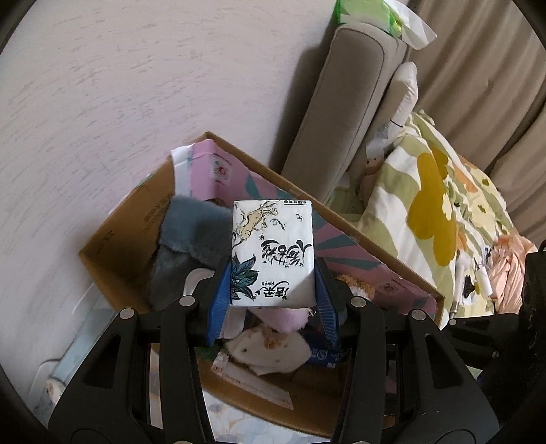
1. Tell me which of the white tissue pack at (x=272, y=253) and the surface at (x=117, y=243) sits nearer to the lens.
the white tissue pack at (x=272, y=253)
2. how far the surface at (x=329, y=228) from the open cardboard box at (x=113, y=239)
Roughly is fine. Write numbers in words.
twenty centimetres
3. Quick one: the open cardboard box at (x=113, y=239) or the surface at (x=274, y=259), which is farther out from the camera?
the open cardboard box at (x=113, y=239)
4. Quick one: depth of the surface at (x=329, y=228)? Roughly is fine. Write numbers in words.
eighteen centimetres
